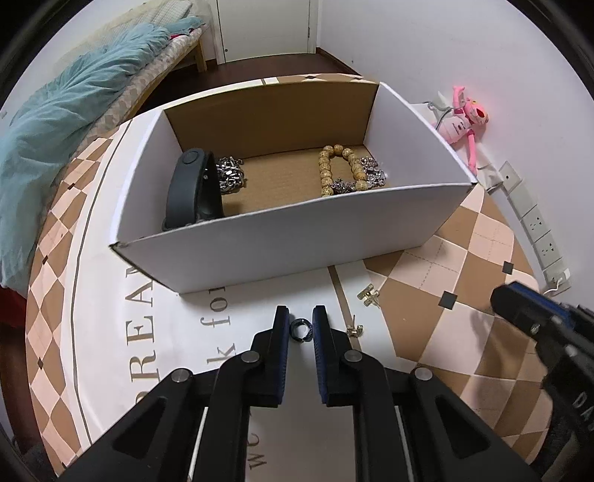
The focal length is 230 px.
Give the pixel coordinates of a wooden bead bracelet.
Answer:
(340, 169)

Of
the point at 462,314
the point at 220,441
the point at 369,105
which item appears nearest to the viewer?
the point at 220,441

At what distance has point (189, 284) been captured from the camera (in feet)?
0.40

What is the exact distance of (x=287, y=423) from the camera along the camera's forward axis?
0.317ft

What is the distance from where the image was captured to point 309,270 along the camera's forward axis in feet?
0.47

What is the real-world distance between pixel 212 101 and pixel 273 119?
0.05m

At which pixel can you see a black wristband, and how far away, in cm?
(191,189), 10.8 cm

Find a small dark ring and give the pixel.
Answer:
(301, 330)

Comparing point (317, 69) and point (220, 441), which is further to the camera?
point (317, 69)

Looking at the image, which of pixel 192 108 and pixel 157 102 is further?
pixel 157 102

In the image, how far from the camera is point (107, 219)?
0.538 feet

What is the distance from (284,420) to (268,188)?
15.9 cm

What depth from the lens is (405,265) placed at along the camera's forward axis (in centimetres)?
14.4

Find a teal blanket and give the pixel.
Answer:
(74,111)

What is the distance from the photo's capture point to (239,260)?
107 mm

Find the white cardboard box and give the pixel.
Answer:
(282, 238)

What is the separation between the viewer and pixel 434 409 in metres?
0.04

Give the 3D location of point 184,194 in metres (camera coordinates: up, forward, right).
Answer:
(0.025, 0.107, -0.058)

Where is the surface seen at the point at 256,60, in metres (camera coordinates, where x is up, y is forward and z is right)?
(1.605, 1.540, -0.360)

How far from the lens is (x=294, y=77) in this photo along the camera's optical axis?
0.30 metres

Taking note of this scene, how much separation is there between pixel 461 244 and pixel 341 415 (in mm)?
155

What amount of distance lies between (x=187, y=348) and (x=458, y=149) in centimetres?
87.8
